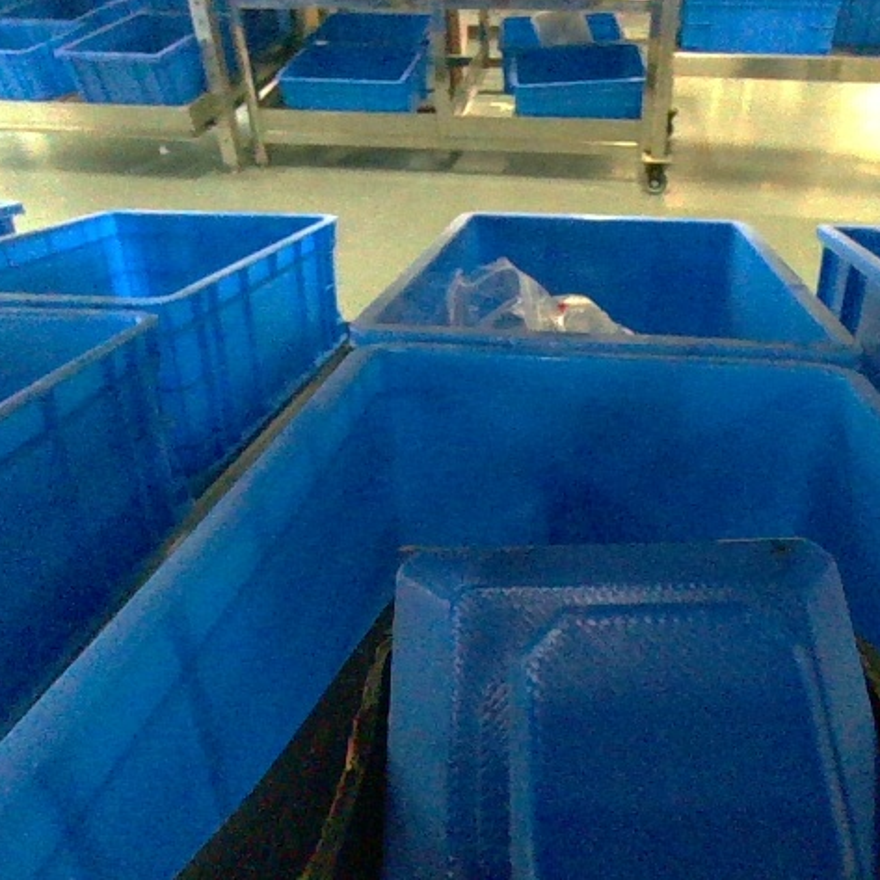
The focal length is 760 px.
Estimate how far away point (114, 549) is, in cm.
50.7
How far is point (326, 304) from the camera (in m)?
0.923
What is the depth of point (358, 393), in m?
0.452
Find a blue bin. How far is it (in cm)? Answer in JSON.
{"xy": [706, 283], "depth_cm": 90.5}
